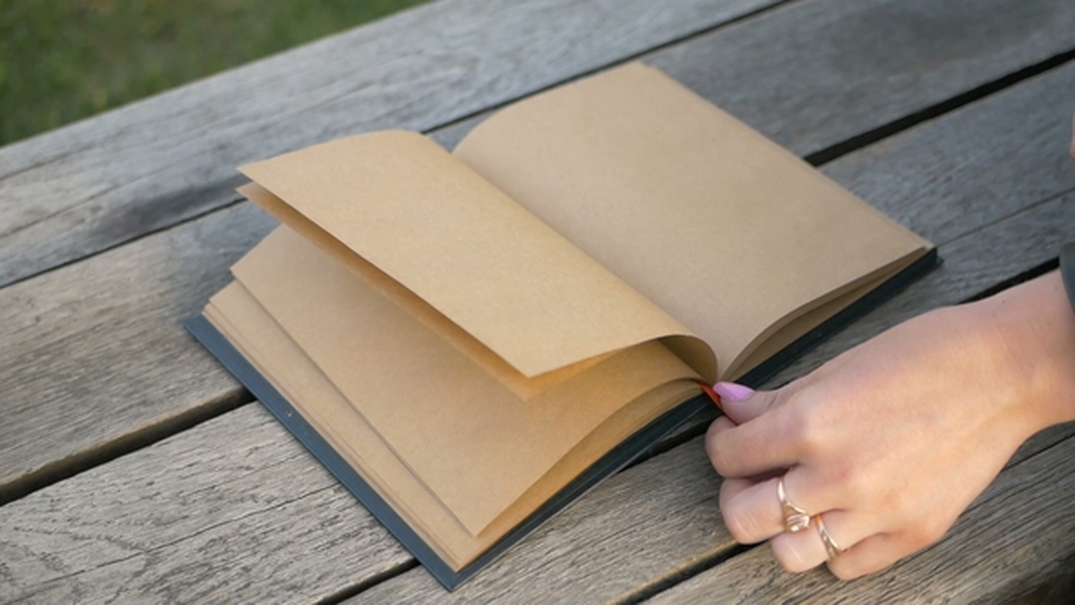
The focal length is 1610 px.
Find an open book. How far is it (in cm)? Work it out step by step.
Position in the image: (534, 299)
Edge pixels: (239, 376), (868, 206)
Apparent size = √((868 − 239)² + (376 − 206)²) = 652 px
Actual size ≈ 23.0 cm
Depth = focal length × actual size / apparent size = 1610 × 23.0 / 652 = 56.8 cm
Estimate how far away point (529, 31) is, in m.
0.757
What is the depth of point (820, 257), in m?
0.594
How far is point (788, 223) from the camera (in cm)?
60.6
